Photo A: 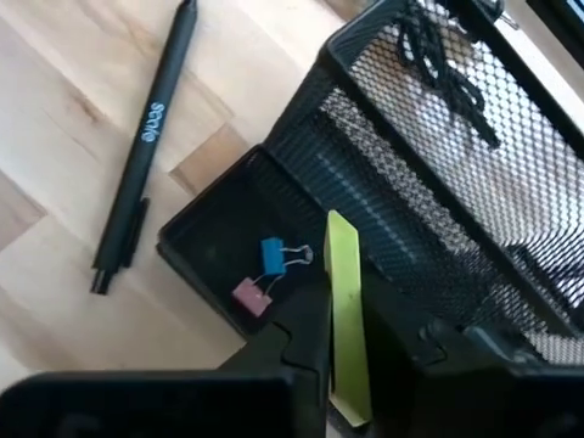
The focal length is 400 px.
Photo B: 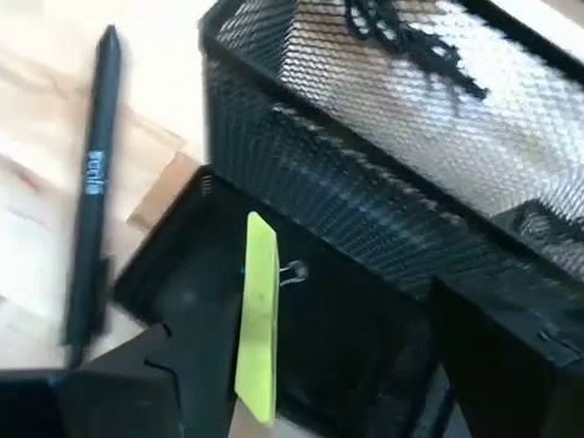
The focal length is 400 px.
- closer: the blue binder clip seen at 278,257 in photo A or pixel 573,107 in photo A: the blue binder clip seen at 278,257 in photo A
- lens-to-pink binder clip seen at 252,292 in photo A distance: 17.9 cm
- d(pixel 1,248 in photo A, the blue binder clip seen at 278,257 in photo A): 10.8 cm
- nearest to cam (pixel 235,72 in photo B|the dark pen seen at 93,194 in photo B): pixel 235,72 in photo B
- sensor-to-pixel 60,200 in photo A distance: 16.3 cm
